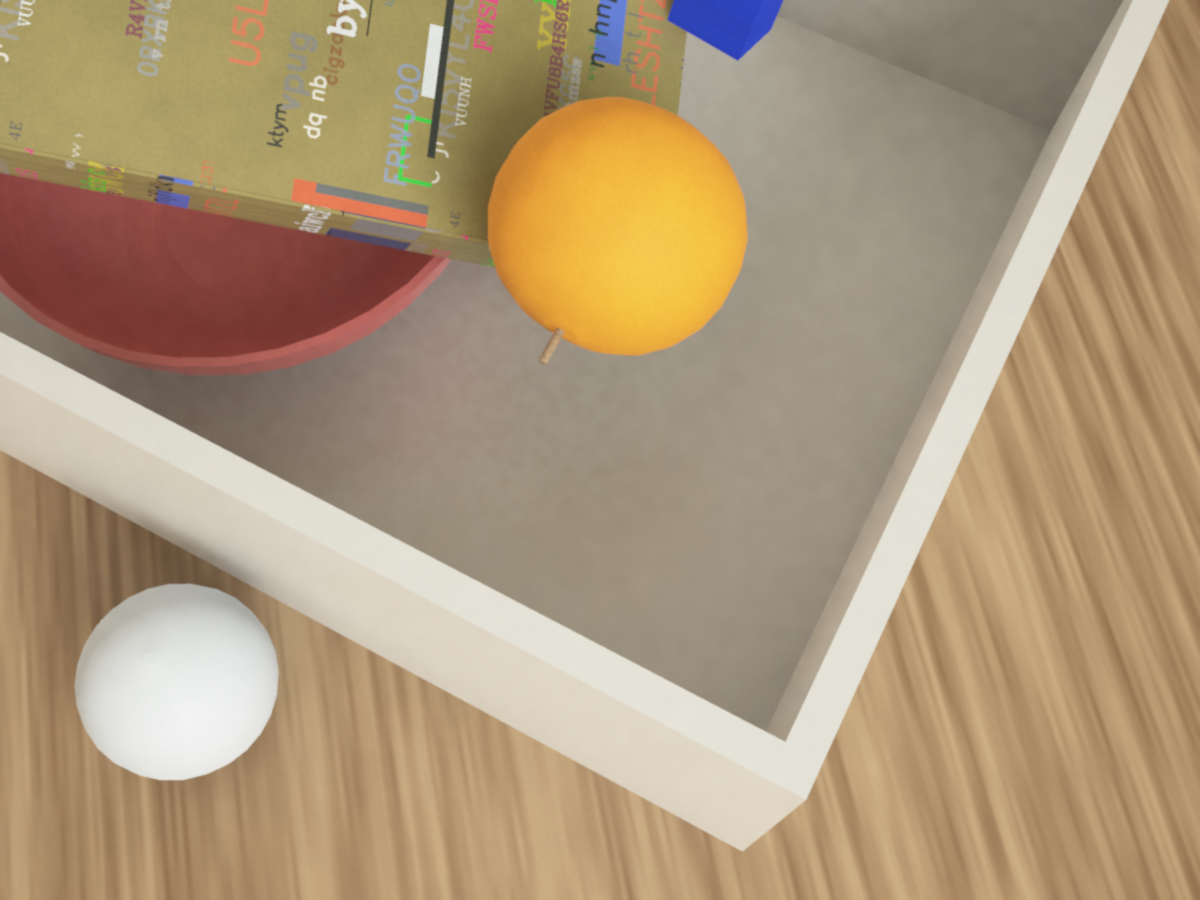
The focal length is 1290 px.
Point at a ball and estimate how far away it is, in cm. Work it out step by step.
Location: (176, 681)
Edges: (75, 682), (277, 682)
Size in pixels = 277 − 75 = 202 px
True size ≈ 5.5 cm
Depth = focal length × true size ÷ size in pixels = 1290 × 5.5 ÷ 202 = 35.1 cm
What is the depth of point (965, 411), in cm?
31.5
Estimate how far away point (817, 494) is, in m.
0.43
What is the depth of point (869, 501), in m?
0.43
